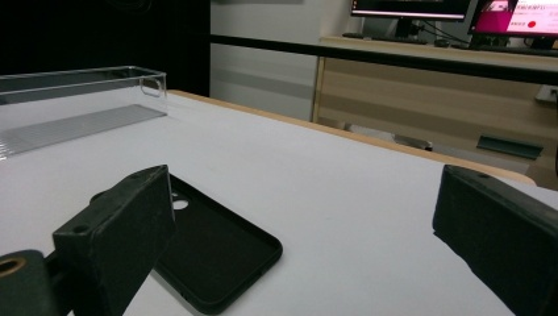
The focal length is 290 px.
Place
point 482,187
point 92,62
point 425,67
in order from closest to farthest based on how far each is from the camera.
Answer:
point 482,187, point 425,67, point 92,62

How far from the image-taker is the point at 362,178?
1.136 ft

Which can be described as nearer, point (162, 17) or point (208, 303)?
point (208, 303)

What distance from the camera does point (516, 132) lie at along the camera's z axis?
3.855ft

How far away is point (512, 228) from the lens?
0.07 m

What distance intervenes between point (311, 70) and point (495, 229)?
60.53 inches

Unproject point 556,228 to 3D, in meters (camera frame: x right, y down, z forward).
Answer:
(0.059, 0.015, 0.060)

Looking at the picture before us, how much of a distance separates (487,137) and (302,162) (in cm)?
123.5

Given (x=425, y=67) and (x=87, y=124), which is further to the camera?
(x=425, y=67)

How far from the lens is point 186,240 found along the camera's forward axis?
230mm

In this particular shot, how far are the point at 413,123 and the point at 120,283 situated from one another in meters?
1.50

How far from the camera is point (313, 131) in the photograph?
19.29 inches

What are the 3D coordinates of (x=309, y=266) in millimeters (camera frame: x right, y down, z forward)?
(24, 82, 214)

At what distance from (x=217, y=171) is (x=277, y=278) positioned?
0.17 m

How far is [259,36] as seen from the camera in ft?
5.26

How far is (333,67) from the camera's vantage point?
1.49 meters

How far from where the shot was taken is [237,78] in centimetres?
179.0

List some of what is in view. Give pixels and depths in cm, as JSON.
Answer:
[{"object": "phone case", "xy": [211, 253], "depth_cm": 21.9}]
